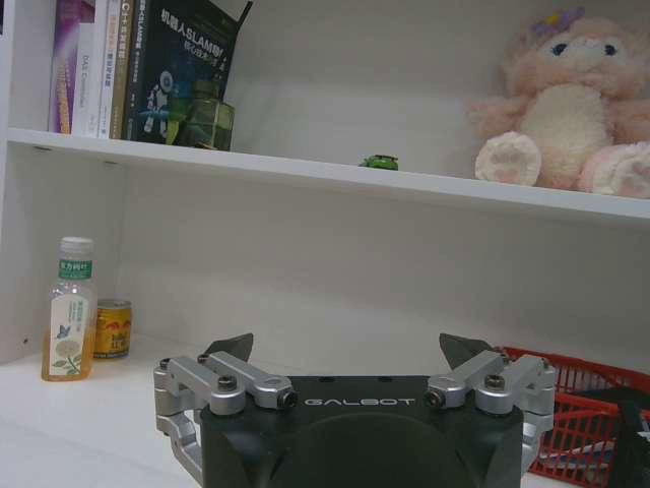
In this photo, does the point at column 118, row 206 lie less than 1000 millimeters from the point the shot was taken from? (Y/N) Y
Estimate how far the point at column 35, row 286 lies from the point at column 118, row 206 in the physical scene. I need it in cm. 21.3 centimeters
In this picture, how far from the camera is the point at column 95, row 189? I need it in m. 0.711 meters
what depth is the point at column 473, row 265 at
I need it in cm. 65.2 centimeters
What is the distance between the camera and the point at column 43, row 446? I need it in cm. 40.8 centimeters
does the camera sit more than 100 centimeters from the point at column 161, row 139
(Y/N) N
